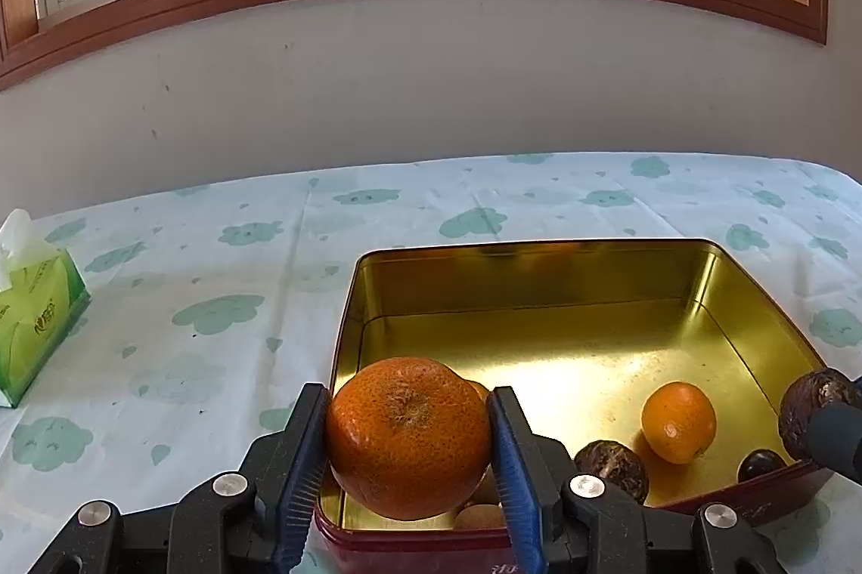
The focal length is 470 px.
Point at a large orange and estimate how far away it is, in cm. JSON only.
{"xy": [410, 442], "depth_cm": 9.8}
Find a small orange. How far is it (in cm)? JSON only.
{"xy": [678, 414], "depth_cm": 17.8}
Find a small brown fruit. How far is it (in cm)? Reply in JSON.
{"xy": [607, 458], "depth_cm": 16.8}
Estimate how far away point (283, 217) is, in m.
0.449
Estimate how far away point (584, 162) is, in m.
0.534
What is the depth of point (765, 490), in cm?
12.5
